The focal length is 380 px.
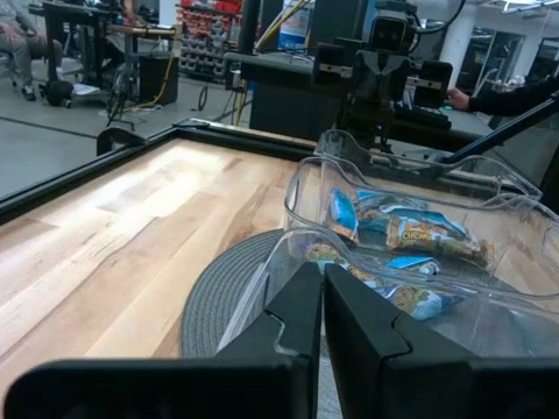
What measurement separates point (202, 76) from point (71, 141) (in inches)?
74.38

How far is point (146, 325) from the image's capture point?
25.3cm

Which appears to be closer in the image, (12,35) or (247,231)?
(247,231)

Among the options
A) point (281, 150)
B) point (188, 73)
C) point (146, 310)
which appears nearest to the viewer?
point (146, 310)

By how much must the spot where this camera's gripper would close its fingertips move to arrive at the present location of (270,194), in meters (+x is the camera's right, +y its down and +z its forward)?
(-0.022, -0.037, 0.321)

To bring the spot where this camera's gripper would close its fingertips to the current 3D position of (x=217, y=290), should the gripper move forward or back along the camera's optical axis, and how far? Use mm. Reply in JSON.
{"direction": "forward", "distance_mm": 179}

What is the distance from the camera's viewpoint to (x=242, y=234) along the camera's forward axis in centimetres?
36.0

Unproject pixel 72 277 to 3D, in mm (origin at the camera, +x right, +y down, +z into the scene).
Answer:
(-155, 51, 283)

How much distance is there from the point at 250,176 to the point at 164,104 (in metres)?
3.144

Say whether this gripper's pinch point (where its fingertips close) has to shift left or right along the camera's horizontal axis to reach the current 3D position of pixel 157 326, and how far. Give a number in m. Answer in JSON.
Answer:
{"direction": "left", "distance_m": 0.094}

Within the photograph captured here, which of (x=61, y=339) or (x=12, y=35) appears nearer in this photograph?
(x=61, y=339)

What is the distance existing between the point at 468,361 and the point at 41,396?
0.041m

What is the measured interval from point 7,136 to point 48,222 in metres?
2.566

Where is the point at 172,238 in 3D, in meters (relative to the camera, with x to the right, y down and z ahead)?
(-0.095, 0.026, 0.340)

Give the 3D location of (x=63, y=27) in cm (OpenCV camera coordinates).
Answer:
(-187.0, -157.9, 328.8)

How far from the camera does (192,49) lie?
3877mm

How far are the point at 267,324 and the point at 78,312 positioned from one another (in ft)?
0.772

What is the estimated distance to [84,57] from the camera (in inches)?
129.94

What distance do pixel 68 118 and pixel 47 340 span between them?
292.7 centimetres

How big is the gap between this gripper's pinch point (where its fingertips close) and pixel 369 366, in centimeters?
4.6

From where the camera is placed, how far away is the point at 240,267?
0.316m

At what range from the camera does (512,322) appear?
0.300 metres

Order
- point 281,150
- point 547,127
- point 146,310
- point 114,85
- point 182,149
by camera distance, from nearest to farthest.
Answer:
point 146,310, point 182,149, point 281,150, point 547,127, point 114,85

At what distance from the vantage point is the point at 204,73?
12.983ft

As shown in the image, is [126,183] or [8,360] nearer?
[8,360]

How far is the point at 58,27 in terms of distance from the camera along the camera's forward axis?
325.5 cm

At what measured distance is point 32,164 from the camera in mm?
2117
